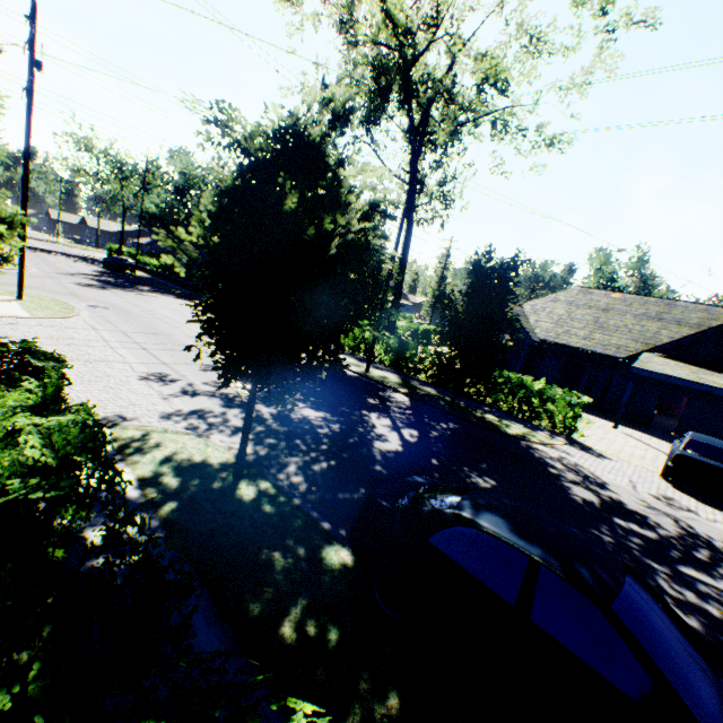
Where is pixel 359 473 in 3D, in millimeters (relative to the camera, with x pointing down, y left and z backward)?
(2450, 37, -7879)

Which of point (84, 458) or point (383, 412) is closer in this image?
point (84, 458)

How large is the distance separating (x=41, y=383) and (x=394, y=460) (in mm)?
6878

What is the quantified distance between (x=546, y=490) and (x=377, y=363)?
490 inches

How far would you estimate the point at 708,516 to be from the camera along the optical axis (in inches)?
385

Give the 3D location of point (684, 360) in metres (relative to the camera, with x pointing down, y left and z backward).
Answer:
(-0.03, -17.27, -19.36)

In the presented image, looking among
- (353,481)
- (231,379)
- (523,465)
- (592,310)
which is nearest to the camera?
(231,379)

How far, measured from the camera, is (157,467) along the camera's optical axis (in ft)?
20.6

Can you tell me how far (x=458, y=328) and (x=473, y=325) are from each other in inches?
22.2

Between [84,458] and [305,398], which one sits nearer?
[84,458]

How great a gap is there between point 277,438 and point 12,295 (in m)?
16.9

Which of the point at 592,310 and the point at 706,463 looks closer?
the point at 706,463

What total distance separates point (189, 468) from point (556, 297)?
2799cm

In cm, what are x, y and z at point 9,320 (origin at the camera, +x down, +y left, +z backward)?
(-148, 1262, -1297)

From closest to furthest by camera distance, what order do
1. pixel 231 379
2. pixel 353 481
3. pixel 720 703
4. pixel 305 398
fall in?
pixel 720 703, pixel 231 379, pixel 305 398, pixel 353 481

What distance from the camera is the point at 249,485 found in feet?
20.9

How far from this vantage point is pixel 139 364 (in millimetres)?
11523

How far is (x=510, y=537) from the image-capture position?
3805 millimetres

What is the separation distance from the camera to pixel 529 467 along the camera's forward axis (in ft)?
34.3

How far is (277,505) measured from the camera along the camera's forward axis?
5.99 metres

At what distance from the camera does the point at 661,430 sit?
20.5 m

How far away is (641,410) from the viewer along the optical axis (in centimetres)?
2089

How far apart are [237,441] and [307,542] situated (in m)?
3.47
